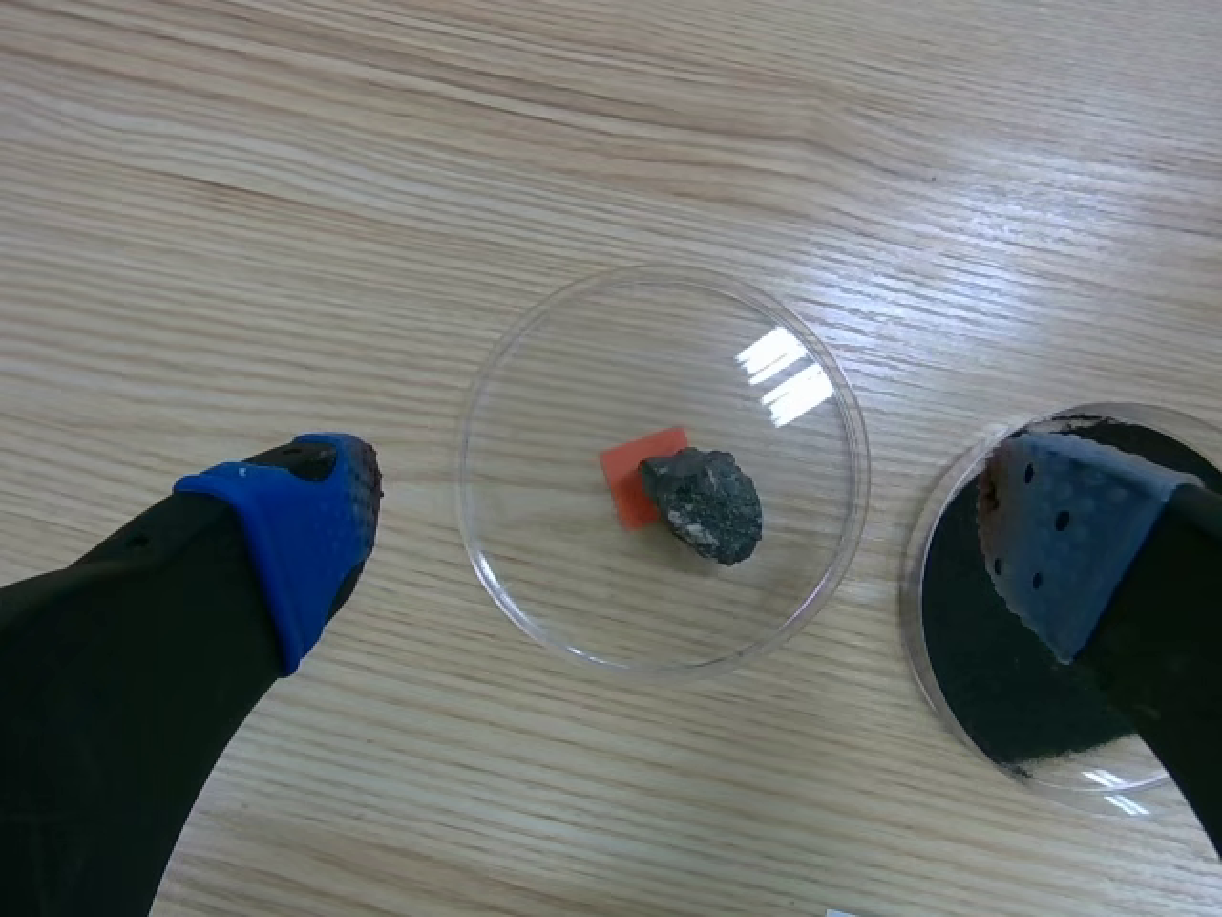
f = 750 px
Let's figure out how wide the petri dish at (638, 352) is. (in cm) Looks like 10 centimetres.
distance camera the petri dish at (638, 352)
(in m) 0.18 metres.
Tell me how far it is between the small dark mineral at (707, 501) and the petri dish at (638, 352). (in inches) 2 inches
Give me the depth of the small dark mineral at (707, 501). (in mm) Looks like 160 millimetres.
